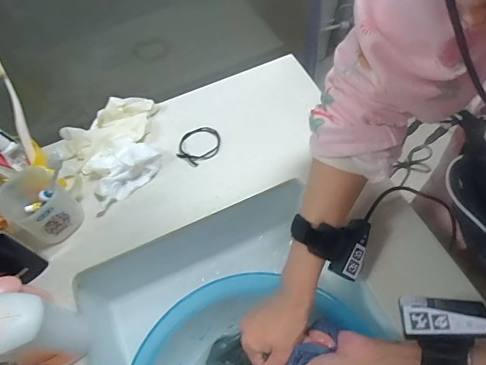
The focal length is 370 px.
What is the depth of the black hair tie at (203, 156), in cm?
57.2
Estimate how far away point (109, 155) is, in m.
0.535
